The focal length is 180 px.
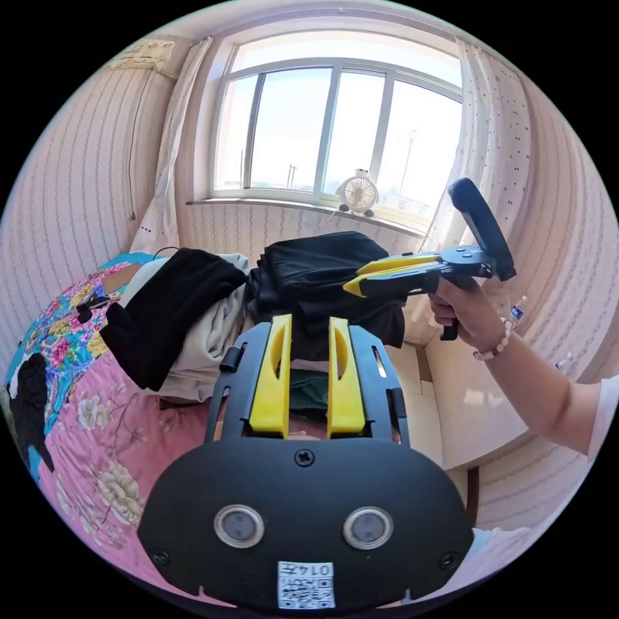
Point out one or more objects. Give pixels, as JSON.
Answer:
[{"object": "window", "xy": [335, 128]}, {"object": "bed", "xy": [97, 438]}, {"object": "cream garment", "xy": [206, 335]}]

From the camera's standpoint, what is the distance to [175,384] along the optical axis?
7.71 inches
